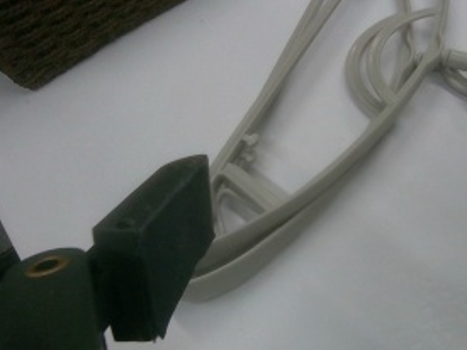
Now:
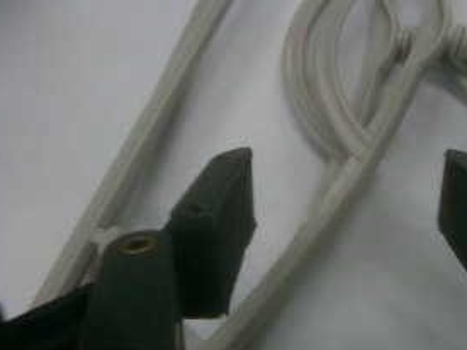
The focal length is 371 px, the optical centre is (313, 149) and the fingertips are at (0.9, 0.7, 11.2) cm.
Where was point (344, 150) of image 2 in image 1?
[382, 105]
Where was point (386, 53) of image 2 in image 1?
[407, 64]
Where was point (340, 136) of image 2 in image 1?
[380, 100]
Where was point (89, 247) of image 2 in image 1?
[240, 143]
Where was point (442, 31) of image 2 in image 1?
[438, 51]
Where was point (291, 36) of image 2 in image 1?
[350, 55]
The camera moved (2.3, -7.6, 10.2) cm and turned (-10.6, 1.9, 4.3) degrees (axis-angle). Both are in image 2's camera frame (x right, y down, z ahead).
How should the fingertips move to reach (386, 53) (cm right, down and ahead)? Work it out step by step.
In image 1: (407, 64)
Lens distortion: small
Corrected for the turn = (407, 64) rotated by (10.6, -1.9, -4.3) degrees = (390, -18)
Parallax in y = -18 − 53 = -71 px
Pixels from centre = -18 − 149 = -167 px
Depth = (focal length × move down − pixels from centre × move ahead) ÷ parallax = (371 × (-7.6) − (-167) × 10.2) ÷ (-71) = (-2819.6 − (-1703.4)) ÷ (-71) = -1116.2 ÷ (-71) = 15.7 cm
Right of the camera = (x − centre x) × depth ÷ focal length = (386 − 313) × 15.7 ÷ 371 = 3.1 cm
Down from the camera = (y − centre y) × depth ÷ focal length = (53 − 149) × 15.7 ÷ 371 = -4.1 cm
Offset = (right, down, depth) − fingertips = (3.1, -4.1, 15.7) − (0.9, 0.7, 11.2) = (2.2, -4.8, 4.5) cm
Between the fingers? no
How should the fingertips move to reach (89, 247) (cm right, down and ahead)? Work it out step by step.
In image 1: (240, 143)
Lens distortion: small
Corrected for the turn = (240, 143) rotated by (10.6, -1.9, -4.3) degrees = (223, 79)
Parallax in y = 79 − 247 = -168 px
Pixels from centre = 79 − 149 = -70 px
Depth = (focal length × move down − pixels from centre × move ahead) ÷ parallax = (371 × (-7.6) − (-70) × 10.2) ÷ (-168) = (-2819.6 − (-714)) ÷ (-168) = -2105.6 ÷ (-168) = 12.5 cm
Right of the camera = (x − centre x) × depth ÷ focal length = (89 − 313) × 12.5 ÷ 371 = -7.5 cm
Down from the camera = (y − centre y) × depth ÷ focal length = (247 − 149) × 12.5 ÷ 371 = 3.3 cm
Offset = (right, down, depth) − fingertips = (-7.5, 3.3, 12.5) − (0.9, 0.7, 11.2) = (-8.4, 2.6, 1.3) cm
Between the fingers? no
